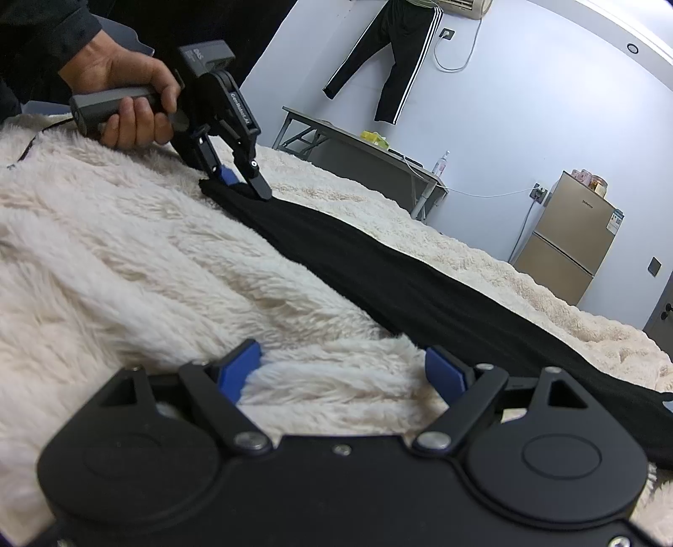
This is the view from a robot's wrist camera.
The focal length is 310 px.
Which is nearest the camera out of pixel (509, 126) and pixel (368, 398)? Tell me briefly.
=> It's pixel (368, 398).
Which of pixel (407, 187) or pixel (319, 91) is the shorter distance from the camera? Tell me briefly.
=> Pixel (407, 187), by the look of it.
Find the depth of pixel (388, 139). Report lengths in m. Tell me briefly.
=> 1.7 metres, roughly.
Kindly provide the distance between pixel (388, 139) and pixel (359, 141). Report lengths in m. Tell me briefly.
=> About 0.4 metres, straight-line.
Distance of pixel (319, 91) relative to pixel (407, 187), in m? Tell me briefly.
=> ~1.0 metres
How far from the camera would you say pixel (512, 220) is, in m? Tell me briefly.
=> The camera is 1.5 metres from pixel (512, 220).
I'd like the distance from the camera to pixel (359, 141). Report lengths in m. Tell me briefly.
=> 1.4 metres or so.
